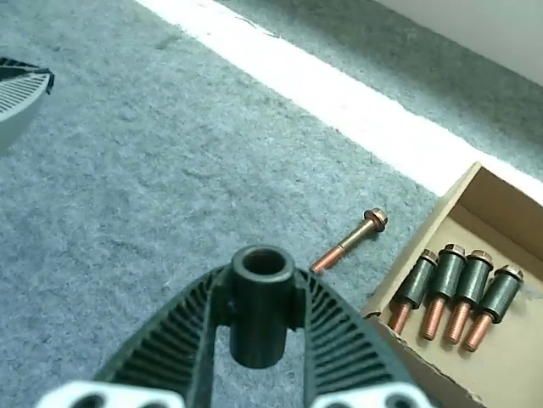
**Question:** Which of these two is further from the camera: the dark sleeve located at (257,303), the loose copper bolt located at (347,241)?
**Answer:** the loose copper bolt

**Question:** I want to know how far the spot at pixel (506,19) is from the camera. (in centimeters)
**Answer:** 39.9cm

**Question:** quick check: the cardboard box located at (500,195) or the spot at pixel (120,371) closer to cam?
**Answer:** the spot at pixel (120,371)

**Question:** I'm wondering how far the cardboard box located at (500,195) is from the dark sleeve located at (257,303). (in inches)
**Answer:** 10.3in

